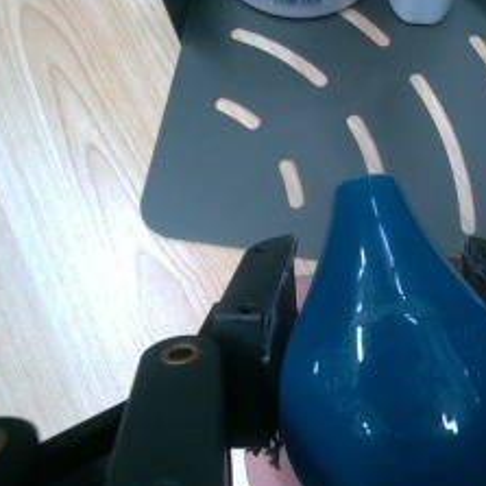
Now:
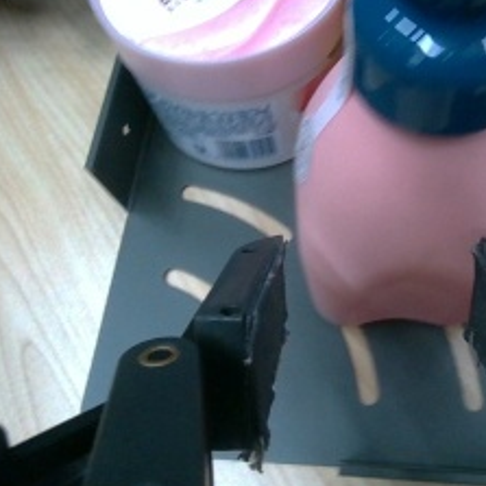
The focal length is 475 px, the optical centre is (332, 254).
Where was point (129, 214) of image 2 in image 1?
[183, 46]
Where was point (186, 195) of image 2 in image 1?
[234, 34]
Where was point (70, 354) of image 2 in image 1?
[129, 159]
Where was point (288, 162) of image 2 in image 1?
[333, 14]
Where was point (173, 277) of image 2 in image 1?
[221, 105]
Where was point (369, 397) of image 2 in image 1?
hidden
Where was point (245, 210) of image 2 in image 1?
[287, 54]
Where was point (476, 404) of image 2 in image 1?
[470, 230]
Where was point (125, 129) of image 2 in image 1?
out of view
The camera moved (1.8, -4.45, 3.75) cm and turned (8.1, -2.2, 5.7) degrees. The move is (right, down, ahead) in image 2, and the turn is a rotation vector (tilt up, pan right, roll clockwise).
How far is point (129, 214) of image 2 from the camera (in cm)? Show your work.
Match in image 1: (183, 46)
Lens distortion: small
Without the rotation = (183, 46) rotated by (-8.1, 2.2, -5.7) degrees = (194, 137)
Parallax in y = 137 - 214 = -77 px
Pixels from centre = 137 - 254 = -117 px
Depth = (focal length * move down - pixels from centre * move ahead) / parallax = (475 * (-4.45) - (-117) * 3.75) / (-77) = (-2113.75 - (-438.75)) / (-77) = -1675 / (-77) = 21.8 cm
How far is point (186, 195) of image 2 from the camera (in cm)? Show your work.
Match in image 1: (234, 34)
Lens distortion: small
Without the rotation = (234, 34) rotated by (-8.1, 2.2, -5.7) degrees = (241, 121)
Parallax in y = 121 - 195 = -74 px
Pixels from centre = 121 - 254 = -133 px
Depth = (focal length * move down - pixels from centre * move ahead) / parallax = (475 * (-4.45) - (-133) * 3.75) / (-74) = (-2113.75 - (-498.75)) / (-74) = -1615 / (-74) = 21.8 cm
